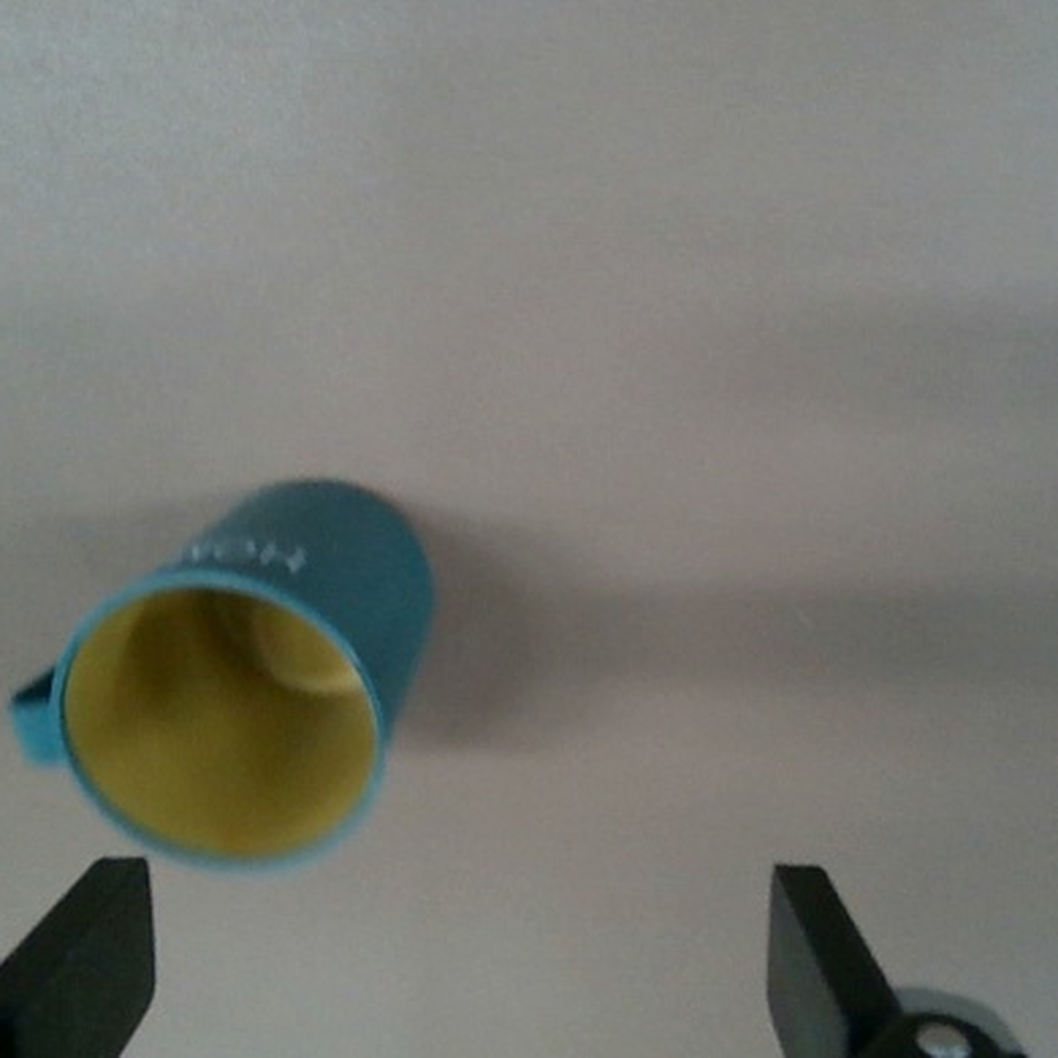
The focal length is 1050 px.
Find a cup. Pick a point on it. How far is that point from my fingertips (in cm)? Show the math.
Where the fingertips would meet: at (472, 888), depth ≈ 16.4 cm
Cup: at (223, 698), depth ≈ 32.9 cm
Ahead = object depth - fingertip depth = 32.9 - 16.4 = 16.5 cm
Right of the fingertips ≈ -8.9 cm
Down from the fingertips ≈ 0.1 cm
Straight-line distance = sqrt(ahead^2 + right^2 + down^2) = sqrt(16.5^2 + (-8.9)^2 + 0.1^2) = 18.7 cm
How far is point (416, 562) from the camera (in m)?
0.327
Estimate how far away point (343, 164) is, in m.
0.302
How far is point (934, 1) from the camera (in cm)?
28.0
